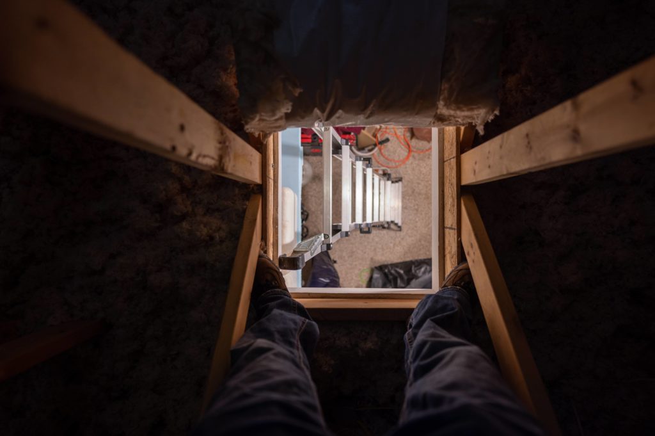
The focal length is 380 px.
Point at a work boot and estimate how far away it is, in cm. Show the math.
Location: (267, 277)
Opposite edges: (253, 302), (270, 259)
Size in pixels = √((270 - 253)² + (302 - 259)²) = 46 px
True size ≈ 14.5 cm
Depth = focal length · true size / size in pixels = 380 · 14.5 / 46 = 119.8 cm
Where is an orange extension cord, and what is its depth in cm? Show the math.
Location: (402, 143)
Opposite edges: (375, 143), (428, 152)
Size in pixels = √((428 - 375)² + (152 - 143)²) = 54 px
True size ≈ 46.2 cm
Depth = focal length · true size / size in pixels = 380 · 46.2 / 54 = 325.1 cm
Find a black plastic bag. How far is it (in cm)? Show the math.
Location: (403, 274)
Opposite edges: (369, 279), (432, 272)
Size in pixels = √((432 - 369)² + (279 - 272)²) = 63 px
True size ≈ 45.5 cm
Depth = focal length · true size / size in pixels = 380 · 45.5 / 63 = 274.4 cm
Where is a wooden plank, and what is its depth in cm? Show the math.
Location: (236, 296)
Opposite edges: (202, 410), (260, 196)
Size in pixels = √((260 - 202)² + (410 - 196)²) = 222 px
True size ≈ 61.7 cm
Depth = focal length · true size / size in pixels = 380 · 61.7 / 222 = 105.6 cm
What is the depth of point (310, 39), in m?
0.949
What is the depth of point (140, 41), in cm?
112.2
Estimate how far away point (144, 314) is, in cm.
115.4
